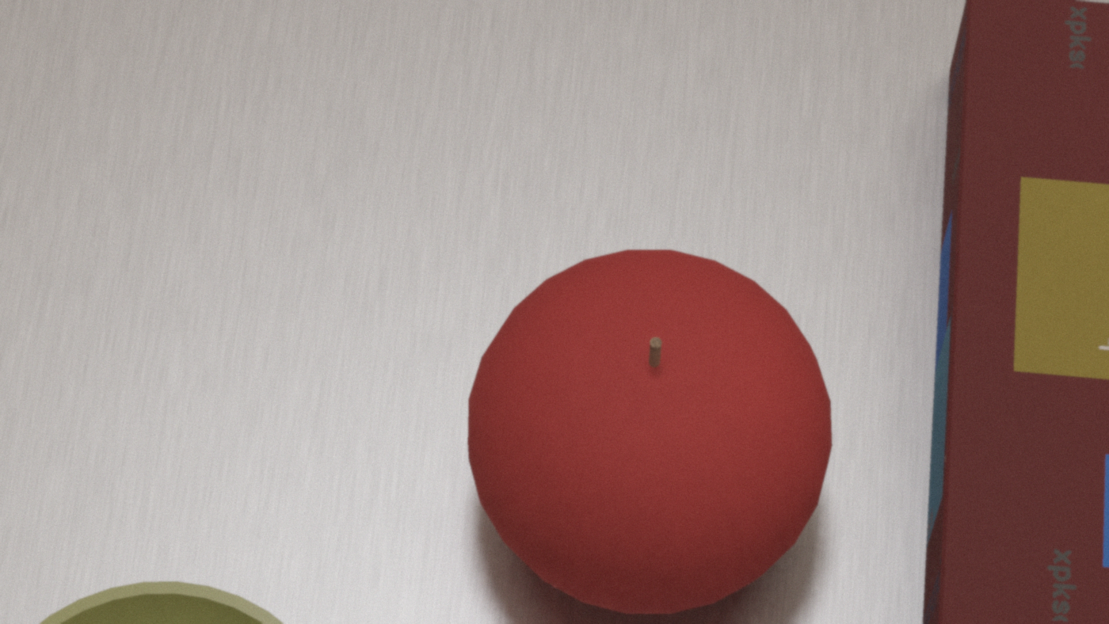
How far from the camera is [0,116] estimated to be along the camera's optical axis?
0.803 metres

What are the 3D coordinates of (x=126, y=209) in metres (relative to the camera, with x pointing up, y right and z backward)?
(0.025, -0.106, -0.792)

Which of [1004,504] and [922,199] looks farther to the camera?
[922,199]

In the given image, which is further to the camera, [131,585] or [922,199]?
[922,199]

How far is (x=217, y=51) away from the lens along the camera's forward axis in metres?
0.811

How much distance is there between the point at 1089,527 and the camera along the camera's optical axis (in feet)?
2.340

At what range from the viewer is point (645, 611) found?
718 millimetres

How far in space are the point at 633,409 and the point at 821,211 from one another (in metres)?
0.124

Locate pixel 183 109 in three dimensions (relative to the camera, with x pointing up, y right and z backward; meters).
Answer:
(0.051, -0.093, -0.803)

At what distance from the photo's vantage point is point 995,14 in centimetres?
76.9

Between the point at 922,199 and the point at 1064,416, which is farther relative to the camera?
the point at 922,199

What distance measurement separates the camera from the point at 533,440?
0.694m

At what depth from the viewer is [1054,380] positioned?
2.390 ft

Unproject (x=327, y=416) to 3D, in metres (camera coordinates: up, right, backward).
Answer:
(-0.025, -0.055, -0.768)

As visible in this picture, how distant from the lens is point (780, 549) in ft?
2.337

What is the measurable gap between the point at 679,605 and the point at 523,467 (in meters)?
0.049

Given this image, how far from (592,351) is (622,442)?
0.022 metres

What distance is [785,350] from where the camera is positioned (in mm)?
704

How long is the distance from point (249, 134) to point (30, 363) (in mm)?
81

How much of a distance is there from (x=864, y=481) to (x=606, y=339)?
0.321 feet
